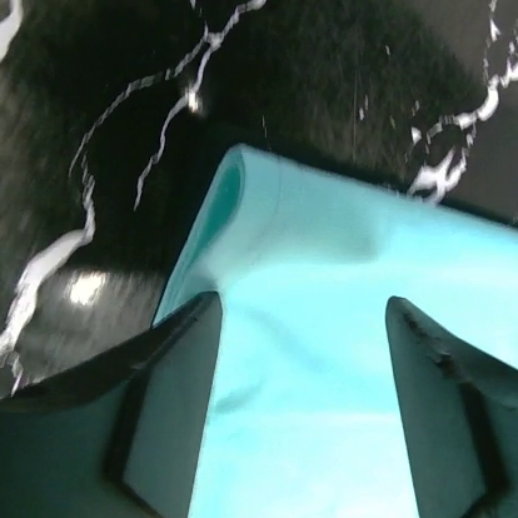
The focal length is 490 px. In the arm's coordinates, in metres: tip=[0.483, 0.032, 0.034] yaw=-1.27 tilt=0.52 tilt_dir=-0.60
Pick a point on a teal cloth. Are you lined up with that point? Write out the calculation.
Teal cloth: pixel (303, 249)
Where the gripper would land: (286, 281)
Gap right in the image ≈ 0.005 m
Gap up in the image ≈ 0.012 m
Image right, in the arm's axes = (cos(yaw), sin(yaw)) = (cos(-1.27), sin(-1.27)) = (0.296, -0.955)
Image up, in the arm's axes = (-sin(yaw), cos(yaw)) = (0.955, 0.296)
Move = gap right × image right + gap up × image up = 0.005 × (0.296, -0.955) + 0.012 × (0.955, 0.296) = (0.013, -0.001) m
Target = tip + move = (0.483, 0.032) + (0.013, -0.001) = (0.496, 0.031) m
Distance to move = √(0.013² + (-0.001)²) = 0.013 m
Lined up (within 0.02 m)? 0.013 < 0.02, so yes
